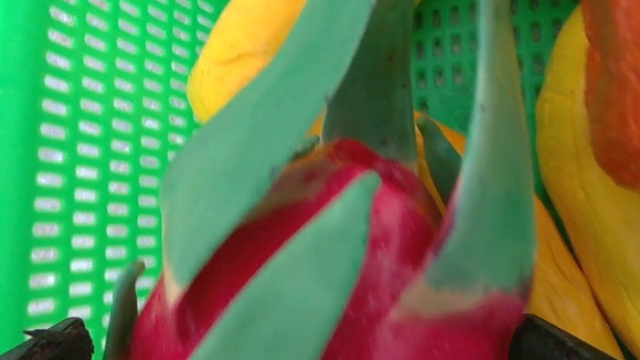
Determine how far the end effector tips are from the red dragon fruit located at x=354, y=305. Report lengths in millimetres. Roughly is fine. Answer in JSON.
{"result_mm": 32}
